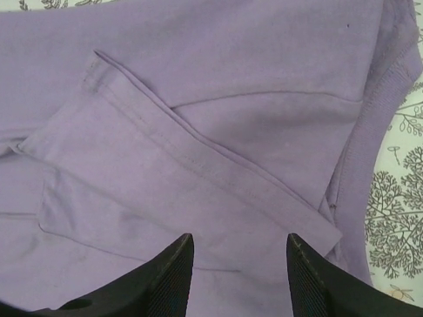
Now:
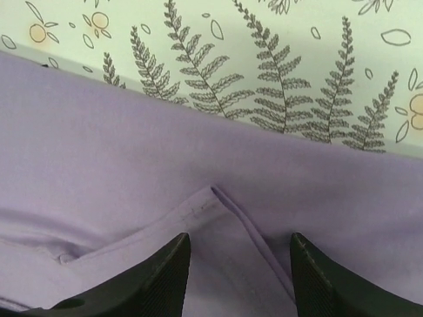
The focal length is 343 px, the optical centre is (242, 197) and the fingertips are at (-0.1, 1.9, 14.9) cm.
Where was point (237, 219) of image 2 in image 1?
[120, 73]
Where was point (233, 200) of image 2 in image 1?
[113, 59]
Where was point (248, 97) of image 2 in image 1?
out of view
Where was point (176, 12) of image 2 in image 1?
out of view
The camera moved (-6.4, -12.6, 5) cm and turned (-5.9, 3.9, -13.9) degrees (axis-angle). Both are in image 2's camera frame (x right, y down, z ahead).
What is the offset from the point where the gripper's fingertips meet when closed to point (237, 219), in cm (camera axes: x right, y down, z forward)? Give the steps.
In image 1: (120, 73)
Lens distortion: small
With the camera's turn undone = (120, 73) rotated by (5.9, -3.9, 13.9) degrees = (127, -3)
Shift in y = -3 - 219 = -222 px
Pixels from centre = -3 - 197 = -200 px
Depth = (focal length × move down - pixels from centre × move ahead) / shift = (343 × (-12.6) - (-200) × 5) / (-222) = (-4321.8 - (-1000)) / (-222) = -3321.8 / (-222) = 15.0 cm
Right of the camera = (x - centre x) × depth / focal length = (237 - 242) × 15.0 / 343 = -0.2 cm
Down from the camera = (y - centre y) × depth / focal length = (219 - 197) × 15.0 / 343 = 1.0 cm
Offset = (right, down, depth) - fingertips = (-0.2, 1.0, 15.0) - (-0.1, 1.9, 14.9) = (-0.1, -0.9, 0.1) cm
Is that point where the fingertips would close? maybe
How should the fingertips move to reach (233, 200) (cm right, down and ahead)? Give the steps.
In image 1: (113, 59)
Lens distortion: small
With the camera's turn undone = (113, 59) rotated by (5.9, -3.9, 13.9) degrees = (123, -21)
Shift in y = -21 - 200 = -221 px
Pixels from centre = -21 - 197 = -218 px
Depth = (focal length × move down - pixels from centre × move ahead) / shift = (343 × (-12.6) - (-218) × 5) / (-221) = (-4321.8 - (-1090)) / (-221) = -3231.8 / (-221) = 14.6 cm
Right of the camera = (x - centre x) × depth / focal length = (233 - 242) × 14.6 / 343 = -0.4 cm
Down from the camera = (y - centre y) × depth / focal length = (200 - 197) × 14.6 / 343 = 0.1 cm
Offset = (right, down, depth) - fingertips = (-0.4, 0.1, 14.6) - (-0.1, 1.9, 14.9) = (-0.3, -1.8, -0.3) cm
Is that point where the fingertips would close? maybe
